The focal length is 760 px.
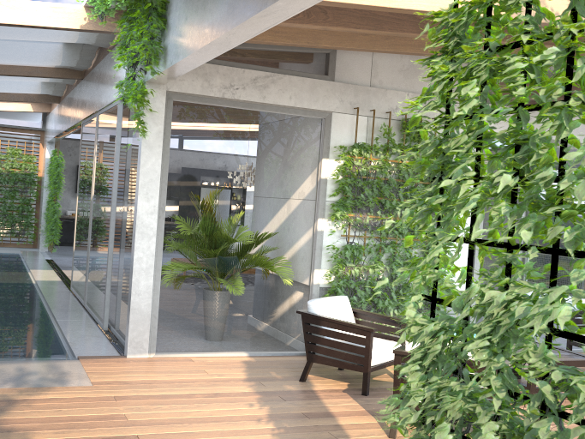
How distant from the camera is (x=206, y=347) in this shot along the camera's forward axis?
25.8 feet

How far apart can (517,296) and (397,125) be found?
6.47 meters

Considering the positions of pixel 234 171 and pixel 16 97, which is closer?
pixel 234 171

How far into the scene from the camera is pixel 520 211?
227cm

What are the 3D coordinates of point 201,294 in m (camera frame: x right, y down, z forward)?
(-0.93, 0.77, 7.81)

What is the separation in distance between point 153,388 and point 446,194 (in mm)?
4350

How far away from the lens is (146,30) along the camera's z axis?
6794 millimetres

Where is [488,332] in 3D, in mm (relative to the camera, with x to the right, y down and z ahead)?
(578, 332, 2233)

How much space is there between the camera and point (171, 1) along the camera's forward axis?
654cm

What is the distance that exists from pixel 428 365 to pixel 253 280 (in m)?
5.42

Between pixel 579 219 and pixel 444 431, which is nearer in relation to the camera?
pixel 579 219

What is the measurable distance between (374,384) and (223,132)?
2938 mm

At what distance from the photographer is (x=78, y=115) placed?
12.8 meters

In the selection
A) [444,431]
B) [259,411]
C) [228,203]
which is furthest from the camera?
[228,203]

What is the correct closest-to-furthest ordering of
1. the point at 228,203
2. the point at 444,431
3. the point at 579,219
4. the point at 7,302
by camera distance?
the point at 579,219, the point at 444,431, the point at 228,203, the point at 7,302

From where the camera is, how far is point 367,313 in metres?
7.43

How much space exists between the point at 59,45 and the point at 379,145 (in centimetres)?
505

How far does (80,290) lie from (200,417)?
6.07m

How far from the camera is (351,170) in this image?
8.18m

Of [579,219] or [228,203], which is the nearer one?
[579,219]

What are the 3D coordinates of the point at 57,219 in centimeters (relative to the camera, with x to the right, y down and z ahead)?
(-552, 1, 1794)

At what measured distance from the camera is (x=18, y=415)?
5.39 metres

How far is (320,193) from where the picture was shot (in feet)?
26.9
